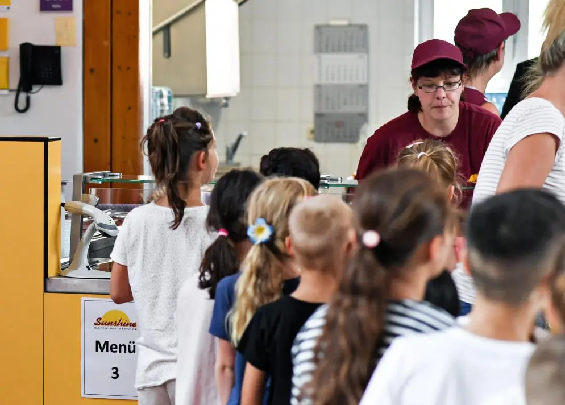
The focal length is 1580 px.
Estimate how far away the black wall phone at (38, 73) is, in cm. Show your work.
Edges: (29, 42), (23, 113)
Real size across the view ≈ 38.1 cm
Size in pixels = sqrt((29 - 23)^2 + (113 - 42)^2) = 71 px
Depth = focal length * real size / size in pixels = 1580 * 38.1 / 71 = 847.9 cm
